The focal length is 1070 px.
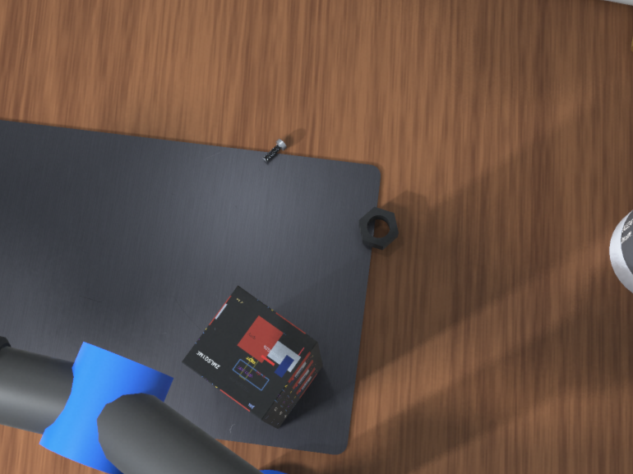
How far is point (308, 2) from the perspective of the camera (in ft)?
3.314

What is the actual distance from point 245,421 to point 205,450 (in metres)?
0.353

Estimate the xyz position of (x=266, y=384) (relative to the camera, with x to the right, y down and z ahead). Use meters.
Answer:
(-0.035, 0.103, 0.743)

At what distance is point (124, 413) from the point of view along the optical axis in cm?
61.0

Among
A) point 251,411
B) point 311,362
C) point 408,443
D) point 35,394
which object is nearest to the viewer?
point 35,394

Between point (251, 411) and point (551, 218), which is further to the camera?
point (551, 218)

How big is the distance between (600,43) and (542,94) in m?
0.075

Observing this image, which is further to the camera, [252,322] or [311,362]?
[311,362]

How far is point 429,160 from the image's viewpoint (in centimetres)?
97.5

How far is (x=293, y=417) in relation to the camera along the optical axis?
0.927 metres

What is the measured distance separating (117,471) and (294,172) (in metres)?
0.413

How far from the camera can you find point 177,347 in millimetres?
942

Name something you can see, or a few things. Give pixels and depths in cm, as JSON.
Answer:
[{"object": "nut", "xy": [381, 216], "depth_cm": 94.8}, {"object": "box", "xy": [256, 357], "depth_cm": 74.7}, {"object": "bolt", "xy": [275, 149], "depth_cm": 96.9}]

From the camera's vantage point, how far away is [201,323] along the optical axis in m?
0.946

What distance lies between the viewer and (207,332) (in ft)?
2.466

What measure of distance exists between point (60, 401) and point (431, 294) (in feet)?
1.354

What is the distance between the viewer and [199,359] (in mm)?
748

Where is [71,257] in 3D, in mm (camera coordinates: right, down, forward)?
(-221, 19, 961)
